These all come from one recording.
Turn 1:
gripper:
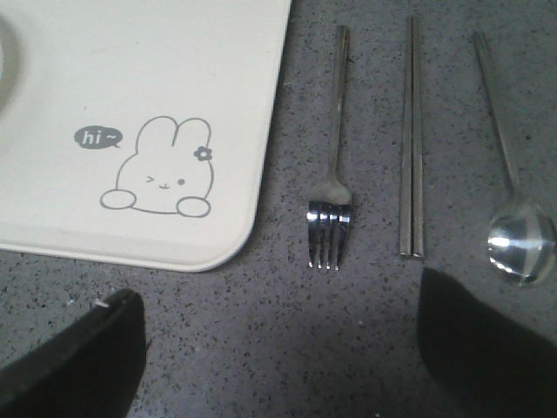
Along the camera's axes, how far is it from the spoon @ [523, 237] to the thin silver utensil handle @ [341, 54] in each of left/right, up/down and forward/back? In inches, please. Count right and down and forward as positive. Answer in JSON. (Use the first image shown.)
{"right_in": -3.6, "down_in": -4.9, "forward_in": 2.6}
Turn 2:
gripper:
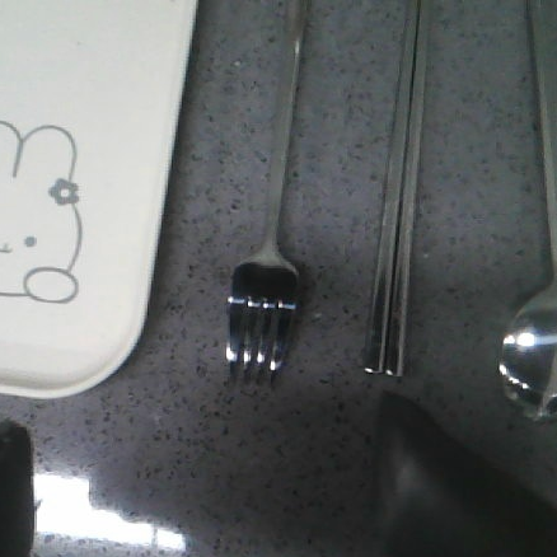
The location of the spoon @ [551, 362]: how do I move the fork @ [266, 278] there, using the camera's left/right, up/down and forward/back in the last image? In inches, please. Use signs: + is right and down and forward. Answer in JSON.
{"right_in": 4.0, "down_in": 1.2, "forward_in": -0.2}
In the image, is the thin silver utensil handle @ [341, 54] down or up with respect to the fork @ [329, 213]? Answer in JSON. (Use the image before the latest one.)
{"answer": "up"}
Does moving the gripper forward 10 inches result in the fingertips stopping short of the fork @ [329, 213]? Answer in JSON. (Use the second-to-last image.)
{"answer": false}
